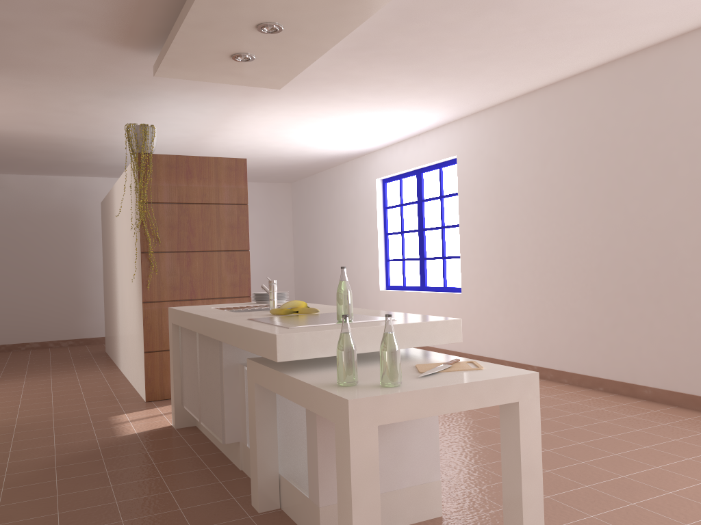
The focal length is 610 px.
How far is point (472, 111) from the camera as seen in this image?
589 cm

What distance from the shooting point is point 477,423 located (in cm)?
388

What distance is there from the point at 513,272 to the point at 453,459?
273 cm

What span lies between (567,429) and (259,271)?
23.6 ft

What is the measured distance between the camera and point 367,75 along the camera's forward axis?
4.67 metres

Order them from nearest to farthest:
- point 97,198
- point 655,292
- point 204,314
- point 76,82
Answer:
point 204,314, point 655,292, point 76,82, point 97,198

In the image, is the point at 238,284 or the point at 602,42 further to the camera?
the point at 238,284

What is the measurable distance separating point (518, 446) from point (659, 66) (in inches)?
130

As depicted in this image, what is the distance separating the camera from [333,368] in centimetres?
233

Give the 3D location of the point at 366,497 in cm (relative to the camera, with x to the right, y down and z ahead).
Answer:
(5, 70, 179)

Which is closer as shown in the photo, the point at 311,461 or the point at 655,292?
the point at 311,461

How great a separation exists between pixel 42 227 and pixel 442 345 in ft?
19.8

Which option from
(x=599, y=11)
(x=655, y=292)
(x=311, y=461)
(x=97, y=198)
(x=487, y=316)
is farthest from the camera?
(x=97, y=198)

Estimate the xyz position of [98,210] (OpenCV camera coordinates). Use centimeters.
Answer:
(-378, -78, 910)

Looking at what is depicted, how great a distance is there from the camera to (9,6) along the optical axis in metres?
3.27

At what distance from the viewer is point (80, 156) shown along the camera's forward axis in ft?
24.6

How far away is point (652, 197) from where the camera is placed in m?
4.27

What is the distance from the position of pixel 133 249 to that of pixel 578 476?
157 inches

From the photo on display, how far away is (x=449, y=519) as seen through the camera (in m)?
2.45

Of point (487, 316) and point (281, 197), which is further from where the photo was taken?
point (281, 197)

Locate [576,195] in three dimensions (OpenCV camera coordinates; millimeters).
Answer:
(1818, -536, 4879)

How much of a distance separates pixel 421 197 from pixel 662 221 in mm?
3183

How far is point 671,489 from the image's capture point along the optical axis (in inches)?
106
